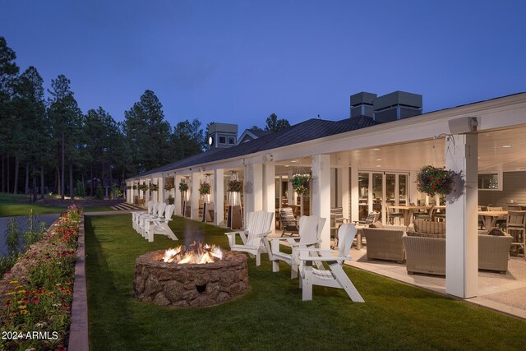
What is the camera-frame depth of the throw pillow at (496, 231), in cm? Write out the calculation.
Edges: (487, 233), (505, 234)
True span parallel to the image plane ≈ 38.7 cm
Apparent span = √((505 − 487)² + (234 − 233)²) = 18 px
Focal length ≈ 380 px
Depth = focal length × true span ÷ apparent span = 380 × 38.7 ÷ 18 = 817.0 cm
